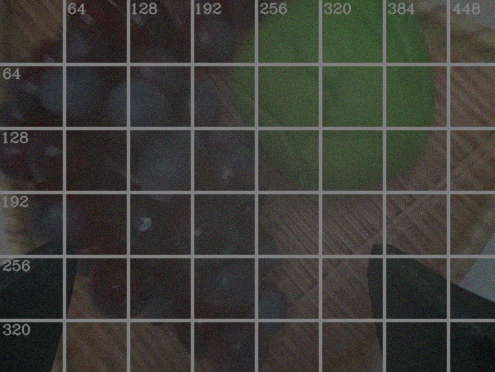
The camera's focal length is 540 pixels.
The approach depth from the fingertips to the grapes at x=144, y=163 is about 27 millimetres.
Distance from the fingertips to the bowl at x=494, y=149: 126 millimetres.
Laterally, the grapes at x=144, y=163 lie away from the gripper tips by 22 millimetres to the left.
